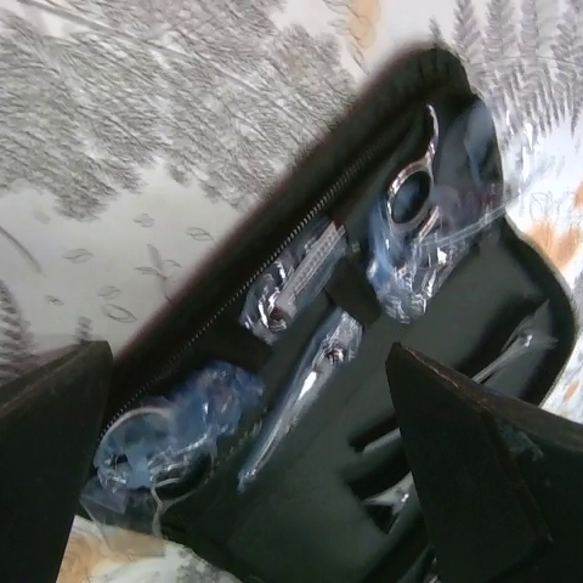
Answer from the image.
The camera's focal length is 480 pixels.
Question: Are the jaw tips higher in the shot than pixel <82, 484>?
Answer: Yes.

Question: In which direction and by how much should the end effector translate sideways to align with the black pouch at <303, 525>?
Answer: Just about 1.1 inches right.

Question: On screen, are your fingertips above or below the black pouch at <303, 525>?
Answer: The fingertips appear above the black pouch at <303, 525> in the picture.

